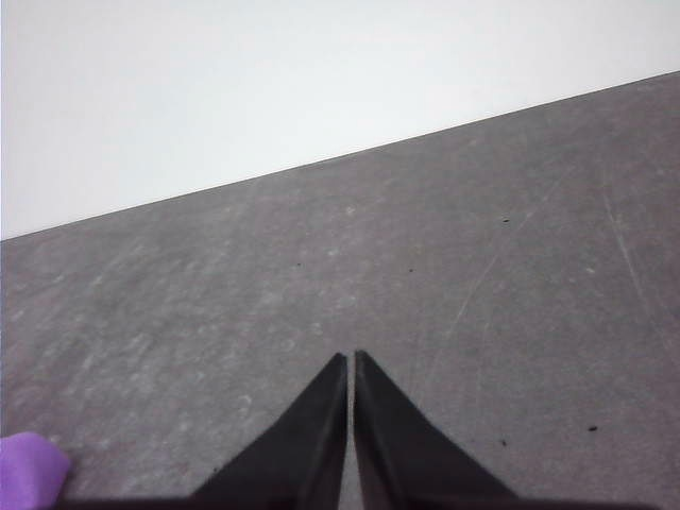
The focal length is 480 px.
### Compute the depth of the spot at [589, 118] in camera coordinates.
~630mm

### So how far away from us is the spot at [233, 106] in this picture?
~731mm

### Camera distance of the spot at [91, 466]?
~374mm

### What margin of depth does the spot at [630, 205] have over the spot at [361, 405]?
~359mm

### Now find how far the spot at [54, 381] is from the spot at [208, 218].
~300mm

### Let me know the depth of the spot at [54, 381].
~480mm

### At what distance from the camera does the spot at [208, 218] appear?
~703mm

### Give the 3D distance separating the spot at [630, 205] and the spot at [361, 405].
~452mm

